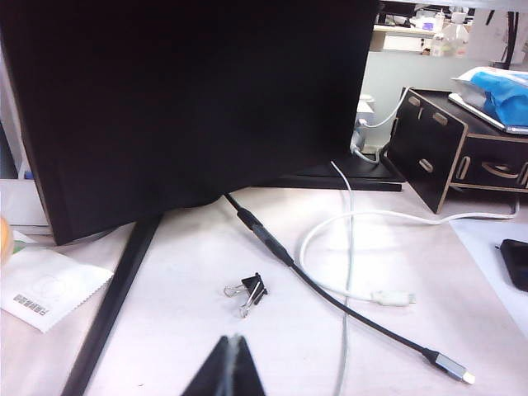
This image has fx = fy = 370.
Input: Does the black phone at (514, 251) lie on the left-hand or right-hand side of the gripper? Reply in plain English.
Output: Right, judging by the image.
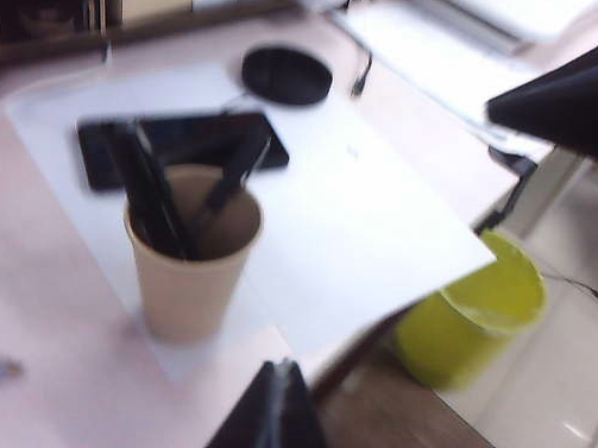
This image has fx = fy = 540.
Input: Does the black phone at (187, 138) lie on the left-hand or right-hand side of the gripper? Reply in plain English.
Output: Left, judging by the image.
